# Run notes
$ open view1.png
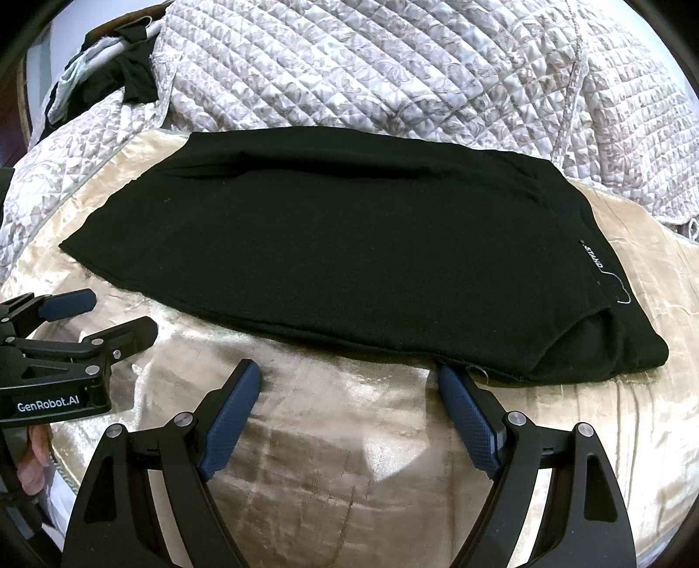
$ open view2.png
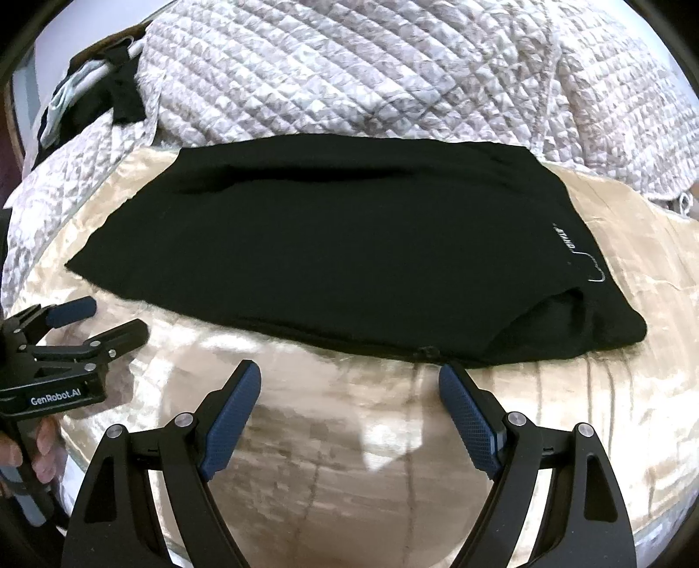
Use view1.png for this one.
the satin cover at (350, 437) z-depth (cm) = 9.2
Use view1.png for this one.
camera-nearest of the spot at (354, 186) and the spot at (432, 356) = spot at (432, 356)
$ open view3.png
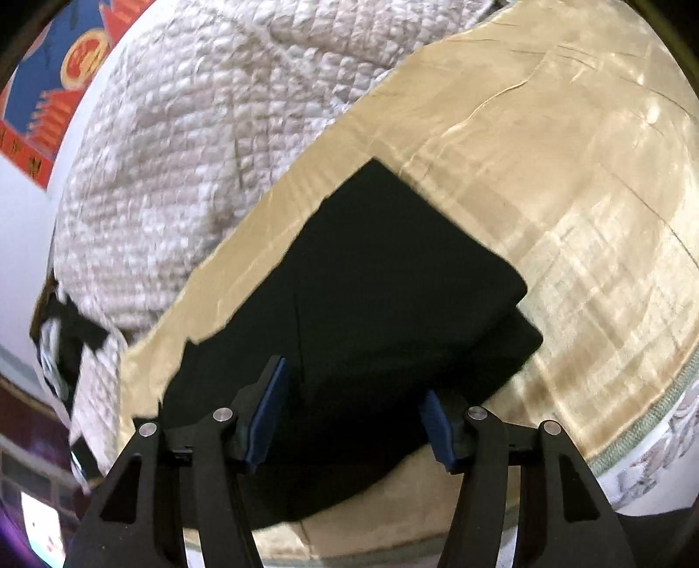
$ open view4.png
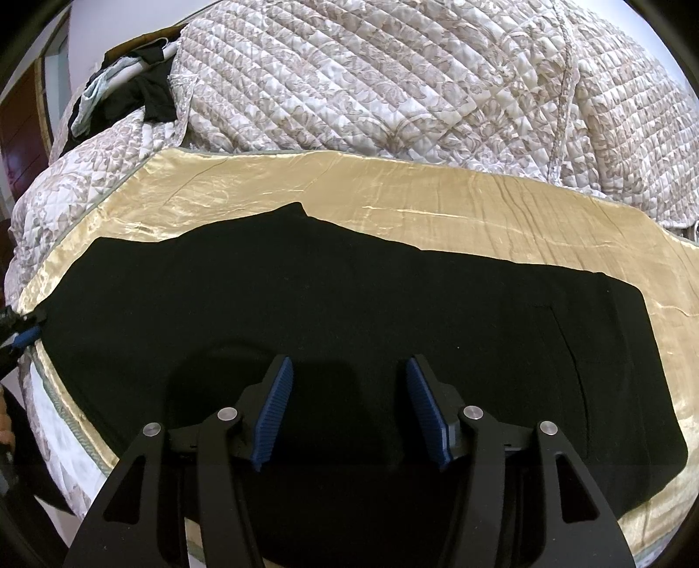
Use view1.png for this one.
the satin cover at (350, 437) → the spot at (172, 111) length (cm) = 60.9
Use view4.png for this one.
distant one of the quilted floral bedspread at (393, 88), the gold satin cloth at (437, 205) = quilted floral bedspread
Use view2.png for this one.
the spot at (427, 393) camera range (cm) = 11.4
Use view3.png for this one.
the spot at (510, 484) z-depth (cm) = 6.9
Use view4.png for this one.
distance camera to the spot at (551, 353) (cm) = 11.0
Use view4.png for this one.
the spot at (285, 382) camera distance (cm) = 10.5
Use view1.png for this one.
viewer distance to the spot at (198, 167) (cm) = 27.0
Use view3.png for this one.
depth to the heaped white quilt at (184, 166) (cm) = 38.0
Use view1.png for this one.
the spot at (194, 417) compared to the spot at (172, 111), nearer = spot at (194, 417)
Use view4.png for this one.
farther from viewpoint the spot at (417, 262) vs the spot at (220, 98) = spot at (220, 98)
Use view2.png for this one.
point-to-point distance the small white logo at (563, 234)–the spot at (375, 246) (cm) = 17.1
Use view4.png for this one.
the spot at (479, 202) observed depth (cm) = 25.8
